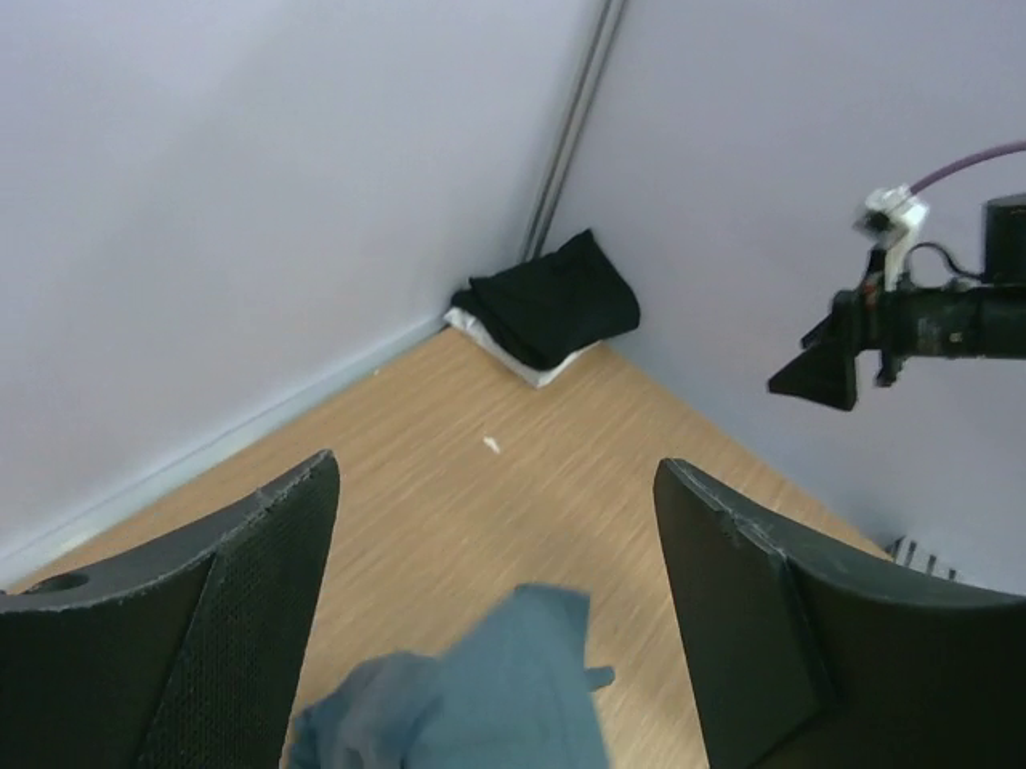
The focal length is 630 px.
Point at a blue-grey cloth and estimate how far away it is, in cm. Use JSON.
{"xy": [504, 700], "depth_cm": 57.6}
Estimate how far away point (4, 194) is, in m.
0.416
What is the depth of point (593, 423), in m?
0.907
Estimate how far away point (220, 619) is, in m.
0.086
